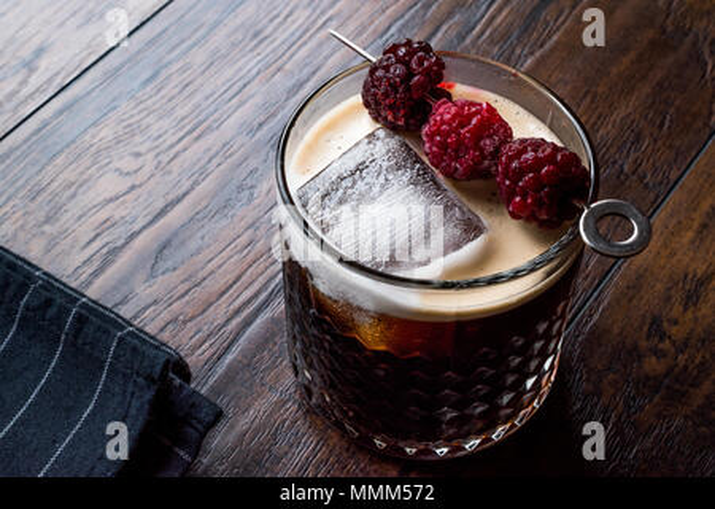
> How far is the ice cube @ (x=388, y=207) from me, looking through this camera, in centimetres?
About 38.9 centimetres.
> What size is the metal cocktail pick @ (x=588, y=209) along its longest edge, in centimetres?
Around 9.9 centimetres, longest side.
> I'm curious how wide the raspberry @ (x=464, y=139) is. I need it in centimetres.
Somewhere near 2.2 centimetres.
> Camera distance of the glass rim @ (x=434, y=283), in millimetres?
Looks like 361 millimetres.
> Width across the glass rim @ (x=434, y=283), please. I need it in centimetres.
It's about 8.4 centimetres across.
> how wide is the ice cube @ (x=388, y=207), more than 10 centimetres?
No
